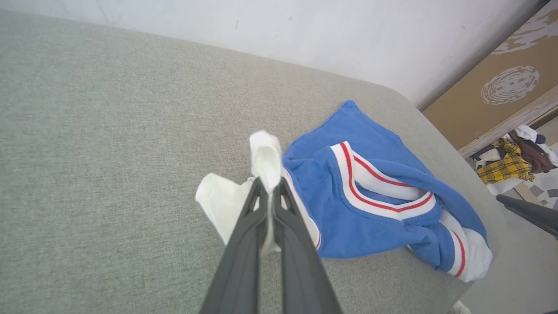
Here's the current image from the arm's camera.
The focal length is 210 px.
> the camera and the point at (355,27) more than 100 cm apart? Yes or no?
no
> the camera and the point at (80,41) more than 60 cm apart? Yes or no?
no
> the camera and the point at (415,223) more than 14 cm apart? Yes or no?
yes
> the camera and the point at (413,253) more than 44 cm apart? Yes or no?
no
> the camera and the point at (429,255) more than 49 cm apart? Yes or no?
no
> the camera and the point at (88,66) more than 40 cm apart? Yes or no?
no
